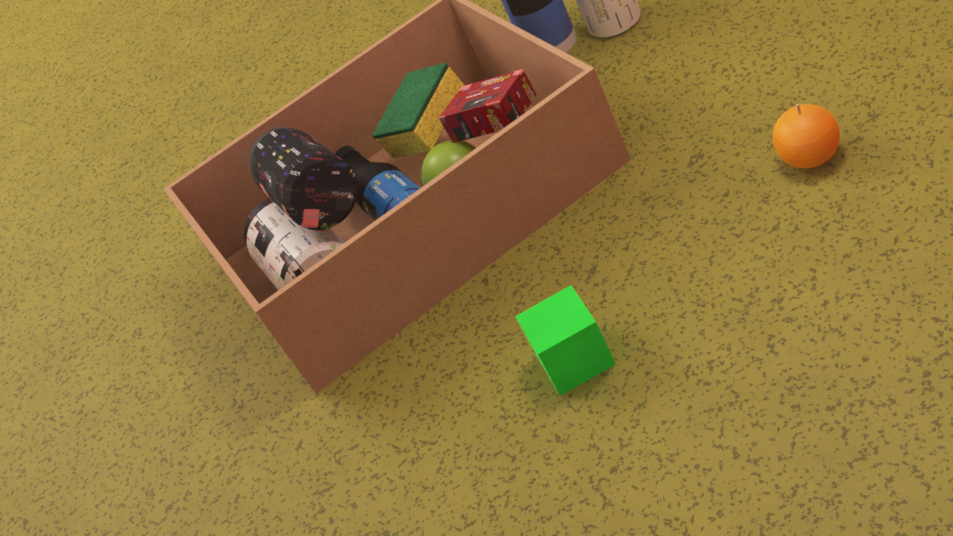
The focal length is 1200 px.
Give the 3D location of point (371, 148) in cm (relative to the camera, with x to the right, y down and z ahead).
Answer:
(-12.4, -14.2, 142.5)

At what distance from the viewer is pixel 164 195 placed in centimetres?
156.3

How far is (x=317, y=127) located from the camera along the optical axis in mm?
1378

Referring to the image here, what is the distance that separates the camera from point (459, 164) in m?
1.137

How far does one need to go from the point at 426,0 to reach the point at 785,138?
0.714 m

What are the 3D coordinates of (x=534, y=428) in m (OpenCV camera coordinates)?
(0.050, 0.138, 1.028)

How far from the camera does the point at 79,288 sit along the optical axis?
4.858ft

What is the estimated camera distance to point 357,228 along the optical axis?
133.5cm

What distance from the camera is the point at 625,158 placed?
1.234 meters

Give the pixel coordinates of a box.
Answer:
(488, 106)

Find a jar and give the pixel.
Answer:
[303, 178]

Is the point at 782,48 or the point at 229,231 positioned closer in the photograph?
the point at 782,48

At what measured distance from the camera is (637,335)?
105.9 cm

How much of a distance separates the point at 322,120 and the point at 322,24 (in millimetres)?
408

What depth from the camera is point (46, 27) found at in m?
2.165

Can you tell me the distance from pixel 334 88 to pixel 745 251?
531 millimetres

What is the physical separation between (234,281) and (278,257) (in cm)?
8.2

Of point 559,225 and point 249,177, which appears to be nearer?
point 559,225

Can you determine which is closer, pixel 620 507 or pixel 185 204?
pixel 620 507
